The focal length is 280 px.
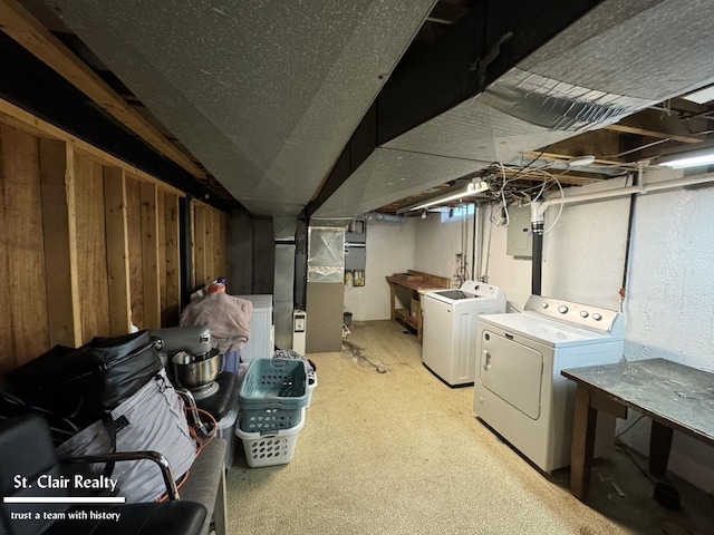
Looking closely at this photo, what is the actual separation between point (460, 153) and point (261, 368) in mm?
2174

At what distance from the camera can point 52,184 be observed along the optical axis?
4.08 feet

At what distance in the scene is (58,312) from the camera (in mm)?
1272

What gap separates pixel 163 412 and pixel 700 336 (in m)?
3.02

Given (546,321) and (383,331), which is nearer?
(546,321)

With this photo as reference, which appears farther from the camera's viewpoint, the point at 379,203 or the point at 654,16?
the point at 379,203

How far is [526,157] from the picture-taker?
1.81 m

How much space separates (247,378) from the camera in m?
2.14

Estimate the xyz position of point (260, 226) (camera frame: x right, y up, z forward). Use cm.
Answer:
(-157, 66, 464)

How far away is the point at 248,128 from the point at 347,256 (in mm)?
4331

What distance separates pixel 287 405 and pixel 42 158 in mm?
1737

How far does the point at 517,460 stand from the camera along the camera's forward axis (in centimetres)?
204

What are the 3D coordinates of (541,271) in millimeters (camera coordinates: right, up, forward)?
(1811, -38, 2795)

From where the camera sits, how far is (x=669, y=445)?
1876 mm

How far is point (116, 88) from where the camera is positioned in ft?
3.69

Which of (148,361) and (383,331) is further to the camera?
(383,331)

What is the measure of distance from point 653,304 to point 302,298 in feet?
12.2

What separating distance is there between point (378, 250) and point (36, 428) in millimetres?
5058

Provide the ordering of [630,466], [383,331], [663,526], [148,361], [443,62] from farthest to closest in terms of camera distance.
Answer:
[383,331] > [630,466] > [663,526] > [148,361] > [443,62]

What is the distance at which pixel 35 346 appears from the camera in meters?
1.22

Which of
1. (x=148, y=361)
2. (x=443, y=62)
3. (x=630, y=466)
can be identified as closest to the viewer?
(x=443, y=62)

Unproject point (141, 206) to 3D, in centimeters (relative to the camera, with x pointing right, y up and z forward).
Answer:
(-152, 43, 200)

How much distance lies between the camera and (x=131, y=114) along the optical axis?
1.24 meters
